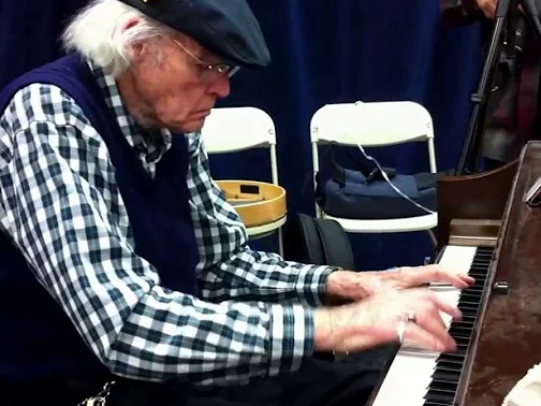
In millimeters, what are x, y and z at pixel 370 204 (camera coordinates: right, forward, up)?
(315, 2832, -5)

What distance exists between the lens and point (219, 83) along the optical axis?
1.24 meters

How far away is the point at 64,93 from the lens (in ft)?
3.81

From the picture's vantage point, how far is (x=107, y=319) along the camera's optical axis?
105cm

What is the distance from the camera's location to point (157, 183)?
1315mm

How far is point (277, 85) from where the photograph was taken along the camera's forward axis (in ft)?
10.9

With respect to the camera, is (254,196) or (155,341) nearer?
(155,341)

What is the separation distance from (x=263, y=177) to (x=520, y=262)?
2.30 m

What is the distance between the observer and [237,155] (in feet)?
11.0

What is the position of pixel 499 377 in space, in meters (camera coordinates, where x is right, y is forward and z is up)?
(0.21, 0.83, -0.16)

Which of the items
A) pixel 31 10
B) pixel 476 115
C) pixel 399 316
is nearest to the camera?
pixel 399 316

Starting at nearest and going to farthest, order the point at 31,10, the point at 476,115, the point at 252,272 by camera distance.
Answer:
the point at 252,272
the point at 476,115
the point at 31,10

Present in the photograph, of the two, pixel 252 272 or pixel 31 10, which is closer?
pixel 252 272

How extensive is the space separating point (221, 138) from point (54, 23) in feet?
2.44

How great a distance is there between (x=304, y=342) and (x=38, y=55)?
241cm

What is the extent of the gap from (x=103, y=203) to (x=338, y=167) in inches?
72.1

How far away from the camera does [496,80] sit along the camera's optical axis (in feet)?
8.78

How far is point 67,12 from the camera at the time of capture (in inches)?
126

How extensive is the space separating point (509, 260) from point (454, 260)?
0.34 metres

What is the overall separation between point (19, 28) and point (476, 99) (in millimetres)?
1621

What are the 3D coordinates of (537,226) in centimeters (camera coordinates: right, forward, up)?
(39, 133, -3)

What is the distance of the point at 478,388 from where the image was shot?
0.82 m

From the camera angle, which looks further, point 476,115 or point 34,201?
point 476,115
